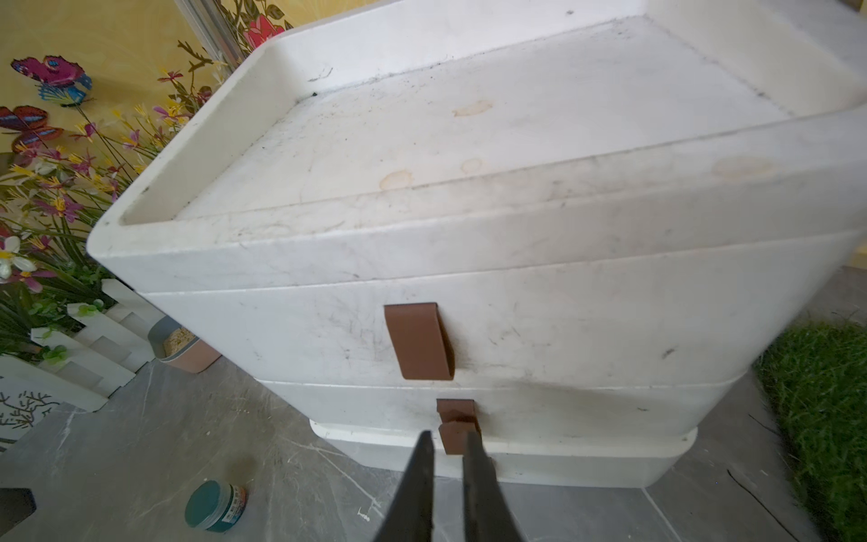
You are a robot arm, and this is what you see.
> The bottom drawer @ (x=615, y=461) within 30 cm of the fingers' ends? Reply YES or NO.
YES.
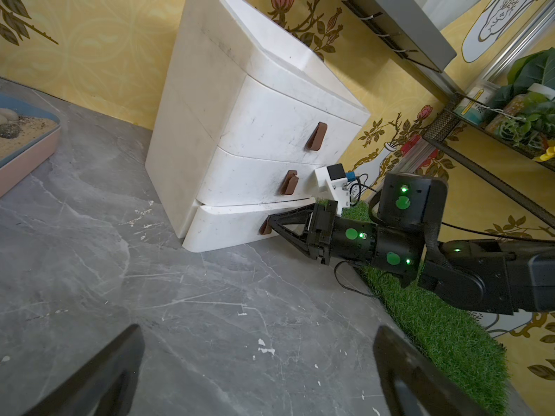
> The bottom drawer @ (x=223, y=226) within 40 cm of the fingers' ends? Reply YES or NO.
YES.
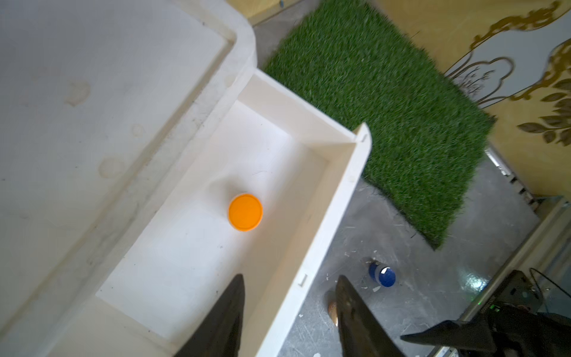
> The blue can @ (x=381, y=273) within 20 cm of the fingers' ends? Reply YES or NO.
NO.
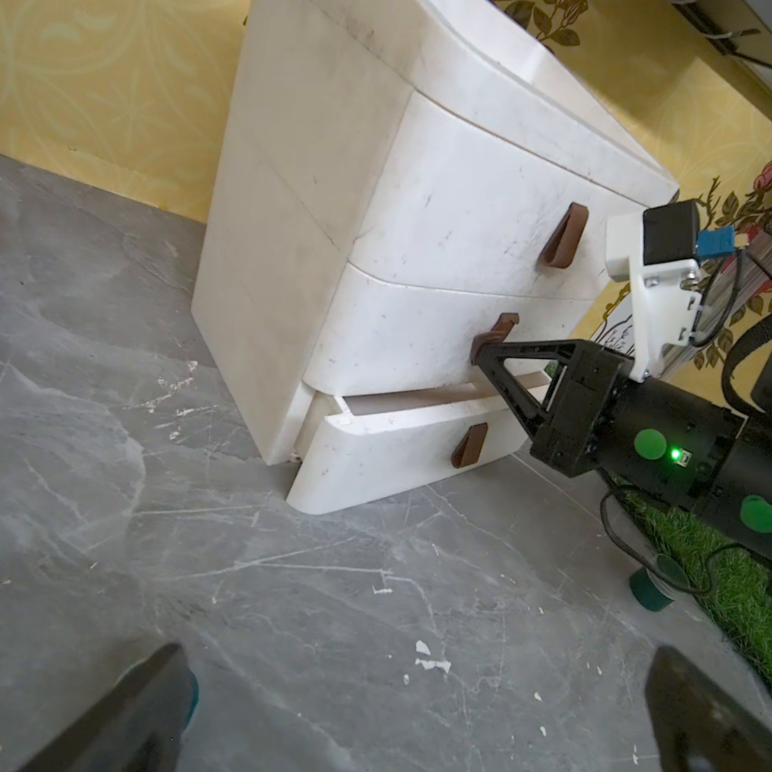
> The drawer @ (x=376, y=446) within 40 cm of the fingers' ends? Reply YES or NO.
YES.
